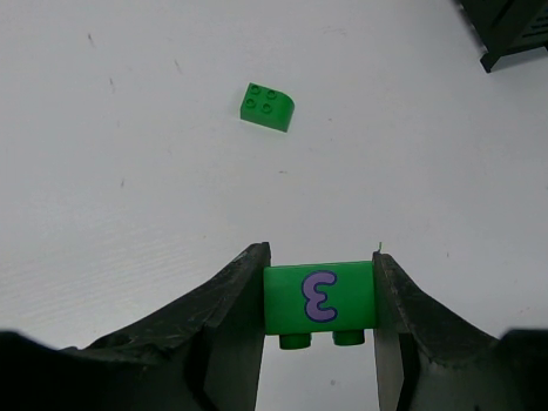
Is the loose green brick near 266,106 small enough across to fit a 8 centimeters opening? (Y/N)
Y
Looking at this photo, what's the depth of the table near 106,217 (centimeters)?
39.3
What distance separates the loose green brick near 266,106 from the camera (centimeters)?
43.9
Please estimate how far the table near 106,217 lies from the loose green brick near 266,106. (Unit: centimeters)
17.4
